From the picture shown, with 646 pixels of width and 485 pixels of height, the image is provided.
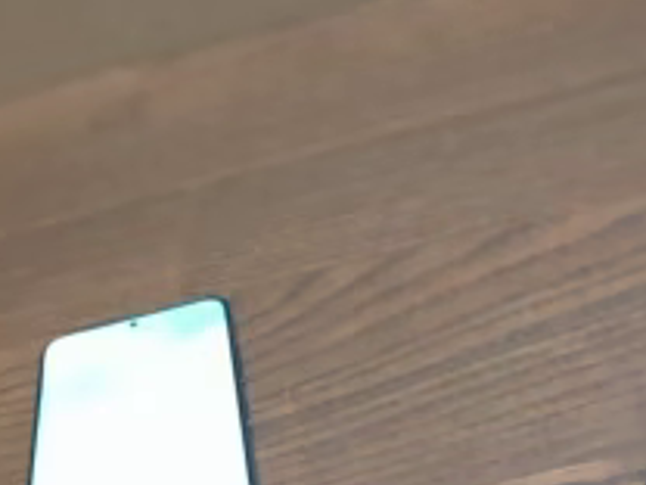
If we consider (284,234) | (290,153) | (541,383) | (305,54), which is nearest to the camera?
(541,383)

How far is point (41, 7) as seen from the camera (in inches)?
23.11

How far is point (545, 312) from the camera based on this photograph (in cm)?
36.2

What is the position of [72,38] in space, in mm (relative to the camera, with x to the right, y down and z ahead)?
(-154, -125, 601)

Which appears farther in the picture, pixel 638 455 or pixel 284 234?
pixel 284 234

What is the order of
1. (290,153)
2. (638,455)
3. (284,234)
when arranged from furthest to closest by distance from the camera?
(290,153), (284,234), (638,455)

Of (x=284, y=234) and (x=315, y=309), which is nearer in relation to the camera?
(x=315, y=309)

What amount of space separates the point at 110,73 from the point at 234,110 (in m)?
0.120

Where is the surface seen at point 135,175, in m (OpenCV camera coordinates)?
(-0.094, -0.033, 0.497)

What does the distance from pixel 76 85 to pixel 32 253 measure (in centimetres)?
17.7

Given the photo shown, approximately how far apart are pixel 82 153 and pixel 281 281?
0.579ft

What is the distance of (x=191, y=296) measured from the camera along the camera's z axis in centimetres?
40.8

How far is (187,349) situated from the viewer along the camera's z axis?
14.38 inches

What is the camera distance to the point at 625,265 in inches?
14.72

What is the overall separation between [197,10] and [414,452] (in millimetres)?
362

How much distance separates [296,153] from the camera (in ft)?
1.580

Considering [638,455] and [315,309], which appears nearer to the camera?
[638,455]

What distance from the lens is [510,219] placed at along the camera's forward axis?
1.341 ft

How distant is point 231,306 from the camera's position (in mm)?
397

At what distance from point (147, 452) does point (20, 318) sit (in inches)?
4.74

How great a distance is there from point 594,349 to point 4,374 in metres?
0.217

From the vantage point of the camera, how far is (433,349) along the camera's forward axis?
0.357 m

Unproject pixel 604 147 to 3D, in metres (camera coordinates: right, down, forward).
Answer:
(0.113, -0.040, 0.436)
